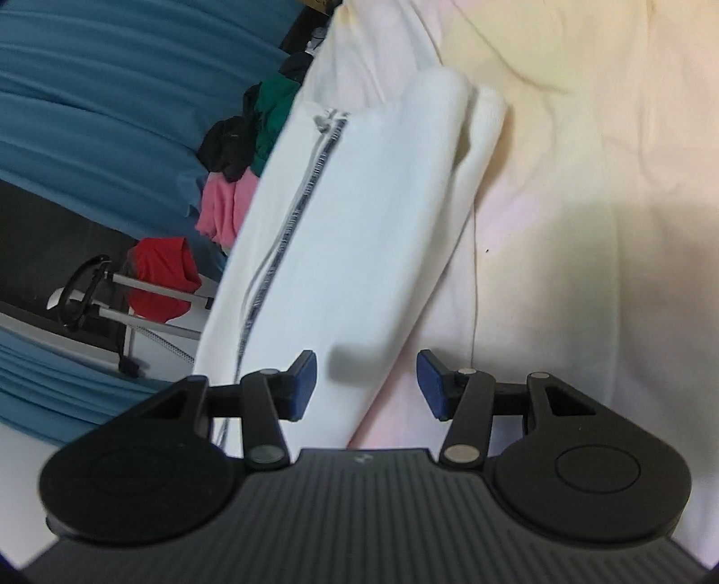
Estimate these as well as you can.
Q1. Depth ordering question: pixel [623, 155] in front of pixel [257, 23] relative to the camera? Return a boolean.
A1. true

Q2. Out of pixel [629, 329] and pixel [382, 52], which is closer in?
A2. pixel [629, 329]

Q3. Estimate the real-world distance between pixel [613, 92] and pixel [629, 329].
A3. 12.0 cm

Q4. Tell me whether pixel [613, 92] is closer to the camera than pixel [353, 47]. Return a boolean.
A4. true

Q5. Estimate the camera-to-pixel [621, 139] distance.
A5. 11.3 cm

